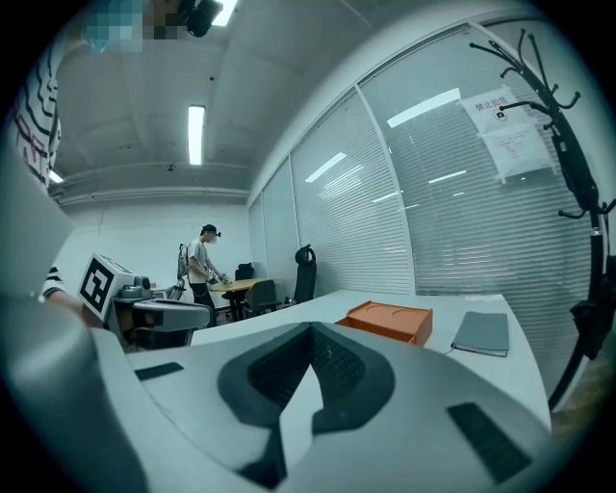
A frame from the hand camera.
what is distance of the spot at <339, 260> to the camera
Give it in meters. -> 1.16
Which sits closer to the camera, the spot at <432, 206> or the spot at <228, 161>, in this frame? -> spot at <432, 206>
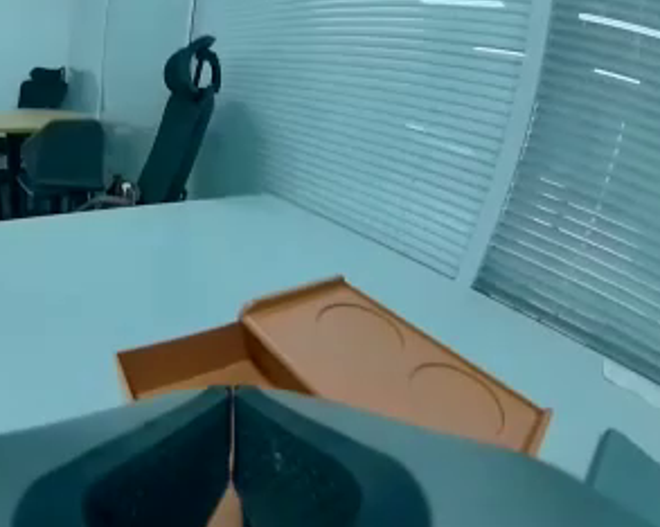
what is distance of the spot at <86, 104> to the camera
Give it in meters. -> 1.82
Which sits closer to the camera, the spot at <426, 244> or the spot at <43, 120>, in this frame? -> spot at <426, 244>
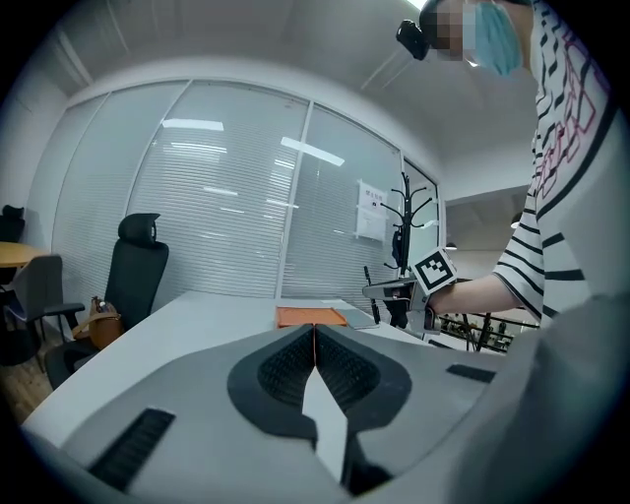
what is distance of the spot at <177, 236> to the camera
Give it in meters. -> 0.69
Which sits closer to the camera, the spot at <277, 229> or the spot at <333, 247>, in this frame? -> spot at <277, 229>
